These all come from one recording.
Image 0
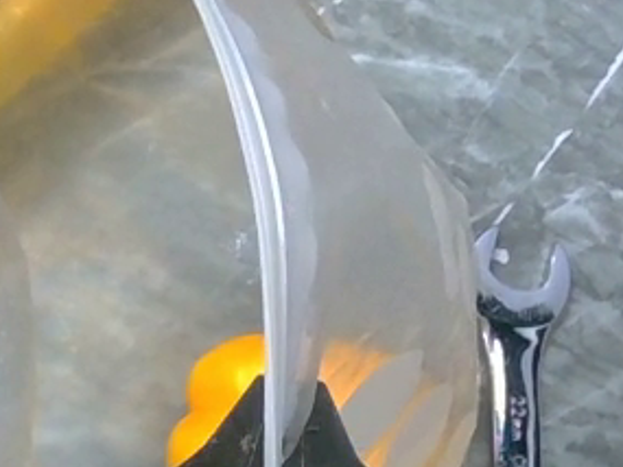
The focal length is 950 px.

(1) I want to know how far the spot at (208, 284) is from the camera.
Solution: Around 0.360m.
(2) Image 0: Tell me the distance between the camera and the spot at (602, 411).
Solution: Close to 0.354m.
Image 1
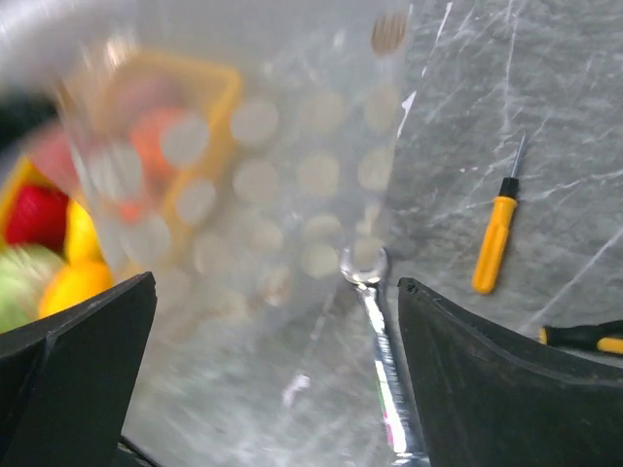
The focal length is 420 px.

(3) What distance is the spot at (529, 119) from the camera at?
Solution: Close to 0.384m.
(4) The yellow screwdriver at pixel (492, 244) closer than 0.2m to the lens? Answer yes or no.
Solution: no
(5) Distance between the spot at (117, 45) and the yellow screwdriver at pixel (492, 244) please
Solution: About 0.300m.
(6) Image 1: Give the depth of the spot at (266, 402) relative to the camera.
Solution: It's 0.382m away.
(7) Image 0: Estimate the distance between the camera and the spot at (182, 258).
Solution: About 0.363m from the camera.
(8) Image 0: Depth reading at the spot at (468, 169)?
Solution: 0.380m, roughly.
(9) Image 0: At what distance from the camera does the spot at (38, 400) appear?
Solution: I'd estimate 0.344m.
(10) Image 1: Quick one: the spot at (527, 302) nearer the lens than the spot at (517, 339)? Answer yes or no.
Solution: no
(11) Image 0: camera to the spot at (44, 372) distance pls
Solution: Around 0.347m.
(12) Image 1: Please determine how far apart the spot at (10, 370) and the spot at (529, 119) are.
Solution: Roughly 0.418m.
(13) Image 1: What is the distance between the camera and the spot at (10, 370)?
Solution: Estimated at 0.071m.
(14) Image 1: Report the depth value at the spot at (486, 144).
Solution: Somewhere near 0.390m.
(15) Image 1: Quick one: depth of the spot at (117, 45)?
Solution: Roughly 0.180m.
